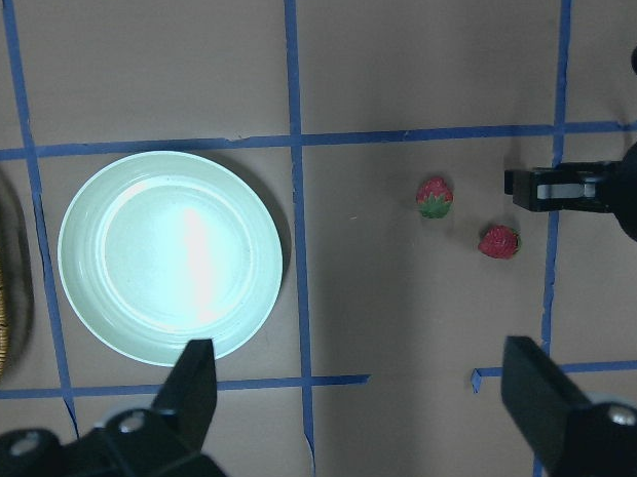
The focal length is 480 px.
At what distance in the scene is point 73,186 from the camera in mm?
436

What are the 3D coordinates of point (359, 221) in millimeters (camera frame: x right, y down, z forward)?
(38, -16, 447)

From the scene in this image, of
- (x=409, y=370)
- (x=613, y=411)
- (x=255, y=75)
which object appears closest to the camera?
(x=613, y=411)

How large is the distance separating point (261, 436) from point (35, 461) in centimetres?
43.5

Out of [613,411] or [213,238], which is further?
[213,238]

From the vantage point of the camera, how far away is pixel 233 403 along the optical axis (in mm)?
486

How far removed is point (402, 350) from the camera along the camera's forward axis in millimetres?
475

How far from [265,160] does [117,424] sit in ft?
1.154

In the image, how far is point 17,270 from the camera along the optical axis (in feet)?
1.485

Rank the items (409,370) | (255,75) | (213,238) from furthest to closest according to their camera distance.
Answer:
(409,370) → (213,238) → (255,75)

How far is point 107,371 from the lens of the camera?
1.565ft

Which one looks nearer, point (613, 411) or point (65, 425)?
point (613, 411)

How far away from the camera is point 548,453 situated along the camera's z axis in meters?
0.078

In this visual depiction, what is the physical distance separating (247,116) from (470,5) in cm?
21.3

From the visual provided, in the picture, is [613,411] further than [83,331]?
No

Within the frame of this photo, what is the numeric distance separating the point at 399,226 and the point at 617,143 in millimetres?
213

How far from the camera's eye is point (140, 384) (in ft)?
1.575

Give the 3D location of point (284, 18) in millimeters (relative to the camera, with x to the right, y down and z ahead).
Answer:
(-29, -187, 407)

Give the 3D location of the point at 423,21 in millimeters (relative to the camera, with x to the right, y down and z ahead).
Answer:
(90, -187, 409)

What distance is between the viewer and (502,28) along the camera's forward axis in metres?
0.410

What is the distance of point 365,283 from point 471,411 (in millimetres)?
178

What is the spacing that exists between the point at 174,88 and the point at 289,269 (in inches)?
7.52

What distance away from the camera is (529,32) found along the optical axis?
41.1 centimetres
